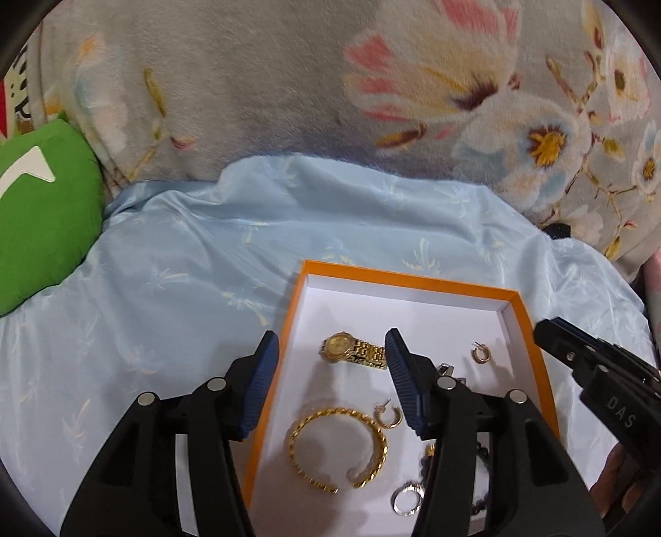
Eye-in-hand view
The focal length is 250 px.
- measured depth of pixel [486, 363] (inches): 6.9
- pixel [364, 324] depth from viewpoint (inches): 7.7
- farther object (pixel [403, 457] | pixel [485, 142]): pixel [485, 142]
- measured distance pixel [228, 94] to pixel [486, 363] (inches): 14.1
